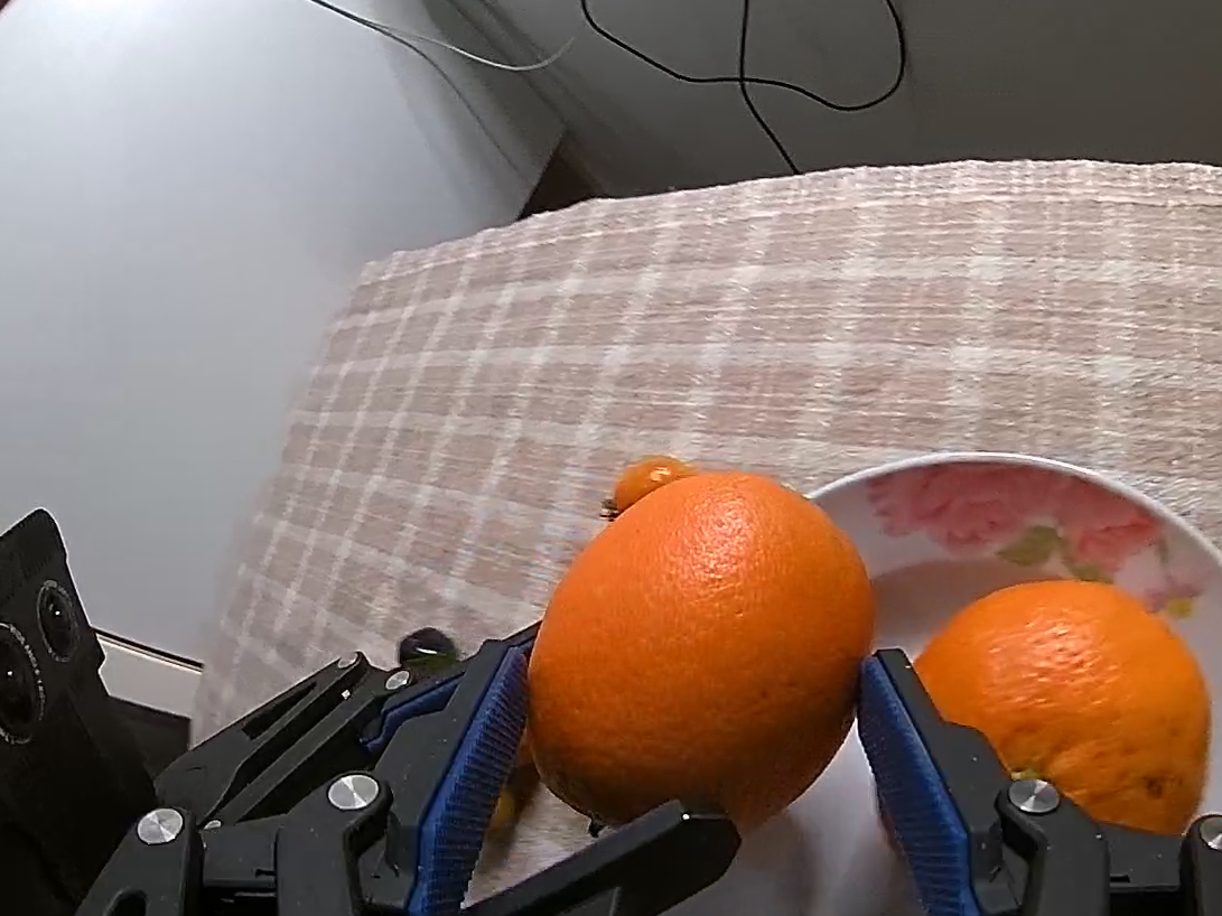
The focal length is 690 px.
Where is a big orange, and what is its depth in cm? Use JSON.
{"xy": [701, 643], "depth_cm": 10.7}
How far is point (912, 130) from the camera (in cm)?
53.2
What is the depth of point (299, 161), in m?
0.446
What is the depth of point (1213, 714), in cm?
11.6
